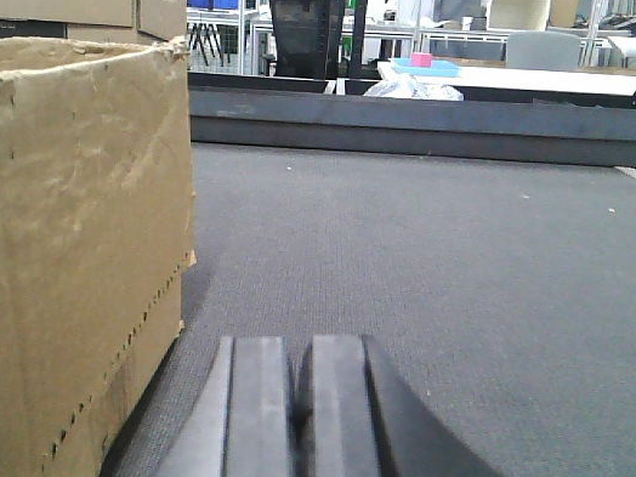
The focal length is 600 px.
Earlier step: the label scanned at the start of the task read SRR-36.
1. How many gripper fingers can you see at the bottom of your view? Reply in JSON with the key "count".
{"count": 2}
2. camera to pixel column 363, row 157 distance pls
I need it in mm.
931
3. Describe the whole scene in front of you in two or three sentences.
I'm looking across a wide, dark grey surface, with my gripper's two fingers reaching in from the bottom of the view. A brown cardboard box stands at the left edge. Beyond the surface's raised dark edge there is a cluttered background with a white table, a pink item, some clear plastic and what look like chairs.
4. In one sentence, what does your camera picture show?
It shows my gripper over a mostly empty dark grey surface with a cardboard box on the left and a cluttered room behind.
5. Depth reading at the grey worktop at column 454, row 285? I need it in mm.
525
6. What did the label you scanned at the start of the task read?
SRR-36
